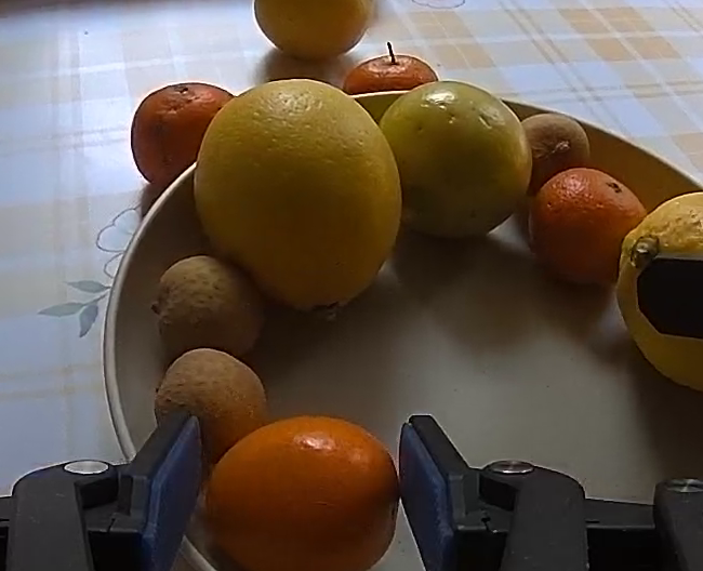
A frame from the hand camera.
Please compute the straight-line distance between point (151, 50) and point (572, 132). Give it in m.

roughly 0.173 m

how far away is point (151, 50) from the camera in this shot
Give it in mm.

roughly 315 mm

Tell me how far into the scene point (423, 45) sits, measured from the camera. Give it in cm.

roughly 34.0 cm

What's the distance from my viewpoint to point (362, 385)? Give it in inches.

roughly 8.3 in

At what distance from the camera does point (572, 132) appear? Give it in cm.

roughly 25.0 cm

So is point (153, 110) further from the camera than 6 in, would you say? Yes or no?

yes

